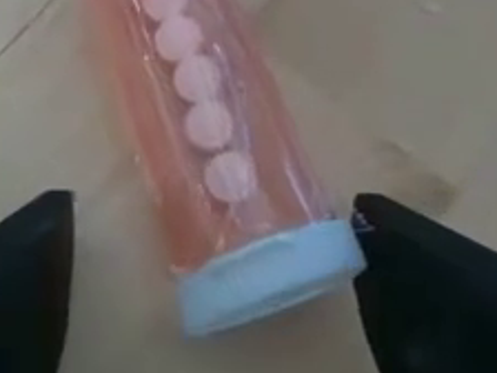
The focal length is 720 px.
the white cap at x=300, y=263 estimated length (cm) ... 2.6
the white cap at x=300, y=263 distance from the pink medicine bottle at x=260, y=240 (cm) ... 0.7
